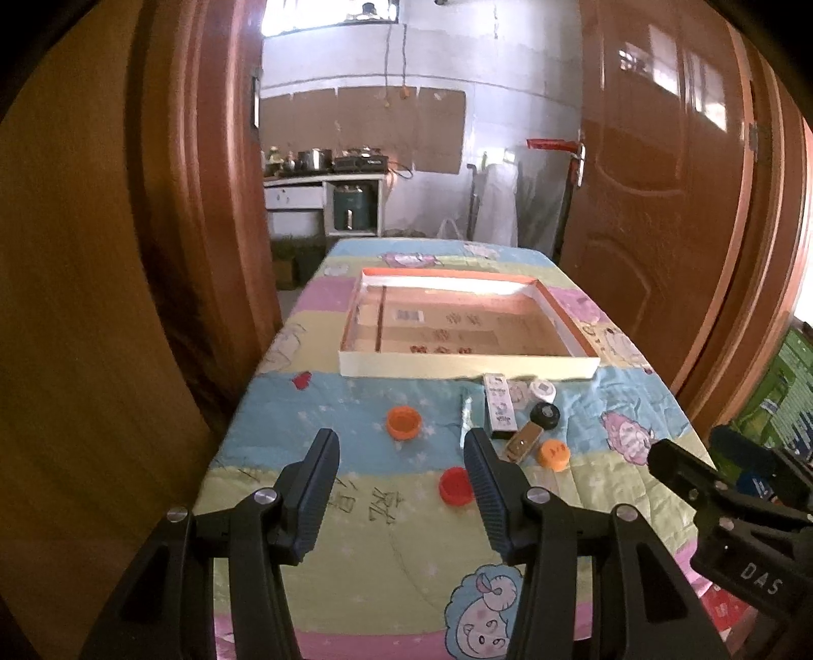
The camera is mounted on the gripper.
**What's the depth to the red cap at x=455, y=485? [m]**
0.22

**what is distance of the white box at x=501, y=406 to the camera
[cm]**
28

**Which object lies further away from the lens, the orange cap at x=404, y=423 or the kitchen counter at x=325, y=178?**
kitchen counter

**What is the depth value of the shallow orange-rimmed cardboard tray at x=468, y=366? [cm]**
32

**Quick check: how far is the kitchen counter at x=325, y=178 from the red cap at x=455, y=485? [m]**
1.74

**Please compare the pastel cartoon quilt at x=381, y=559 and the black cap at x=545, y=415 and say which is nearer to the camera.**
pastel cartoon quilt

